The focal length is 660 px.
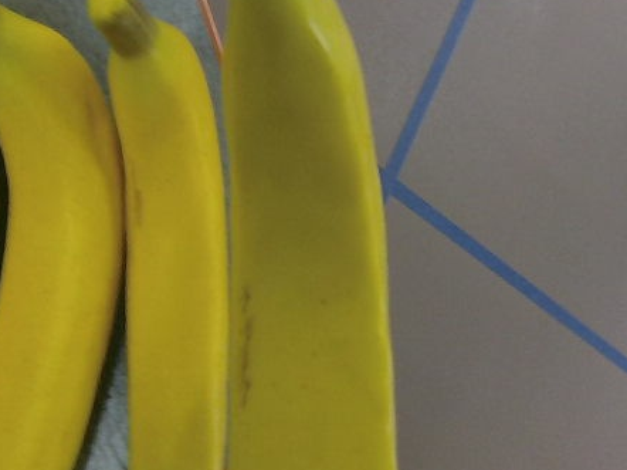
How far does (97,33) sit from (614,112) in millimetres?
357

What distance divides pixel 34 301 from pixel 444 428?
0.259 m

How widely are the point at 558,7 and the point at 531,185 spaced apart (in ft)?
0.395

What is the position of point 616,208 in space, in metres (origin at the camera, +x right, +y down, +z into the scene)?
(0.202, -0.018, 0.456)

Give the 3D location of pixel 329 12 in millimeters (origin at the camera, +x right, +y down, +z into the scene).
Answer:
(3, -43, 126)

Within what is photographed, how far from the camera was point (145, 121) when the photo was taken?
203mm

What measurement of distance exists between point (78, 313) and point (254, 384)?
9.4 centimetres

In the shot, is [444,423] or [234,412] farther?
[444,423]

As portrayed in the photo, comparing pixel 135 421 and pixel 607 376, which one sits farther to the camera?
pixel 607 376

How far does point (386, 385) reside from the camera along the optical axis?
0.123 metres

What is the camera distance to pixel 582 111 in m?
0.443

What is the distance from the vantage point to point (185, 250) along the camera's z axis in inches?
8.01

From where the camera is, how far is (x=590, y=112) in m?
0.446

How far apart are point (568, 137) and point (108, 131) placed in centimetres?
32.4

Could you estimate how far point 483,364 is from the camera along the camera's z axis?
15.49 inches

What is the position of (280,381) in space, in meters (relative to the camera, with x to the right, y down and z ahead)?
(-0.006, 0.027, 0.121)

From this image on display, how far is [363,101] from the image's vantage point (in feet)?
0.430

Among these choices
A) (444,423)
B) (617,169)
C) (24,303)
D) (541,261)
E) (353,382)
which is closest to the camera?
(353,382)

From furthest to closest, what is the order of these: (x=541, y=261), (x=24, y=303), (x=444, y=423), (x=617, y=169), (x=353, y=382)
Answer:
(x=617, y=169) → (x=541, y=261) → (x=444, y=423) → (x=24, y=303) → (x=353, y=382)

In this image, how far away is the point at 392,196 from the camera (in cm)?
36.6

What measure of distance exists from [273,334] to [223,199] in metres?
0.102

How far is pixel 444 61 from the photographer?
38.7 cm

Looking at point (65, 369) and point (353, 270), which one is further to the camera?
point (65, 369)
